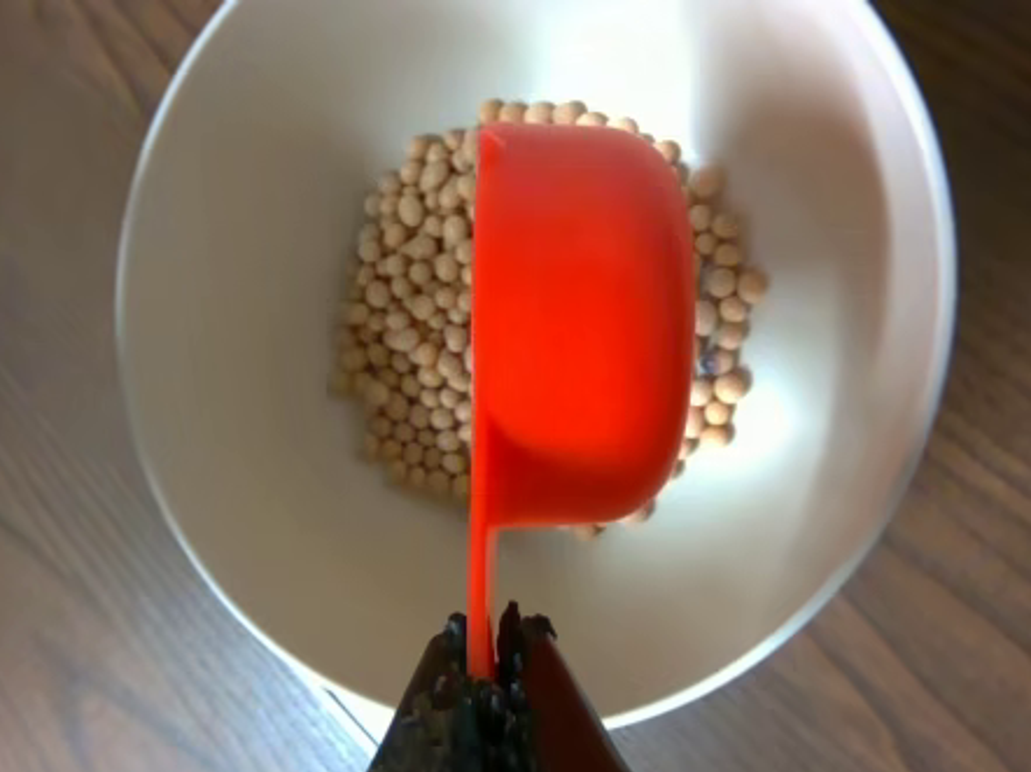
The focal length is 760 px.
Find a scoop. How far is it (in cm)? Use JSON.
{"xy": [581, 255], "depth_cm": 8.9}
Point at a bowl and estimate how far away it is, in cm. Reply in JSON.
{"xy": [773, 82], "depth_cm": 14.2}
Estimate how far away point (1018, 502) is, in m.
0.199
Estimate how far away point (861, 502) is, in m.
0.125
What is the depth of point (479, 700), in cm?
7.7
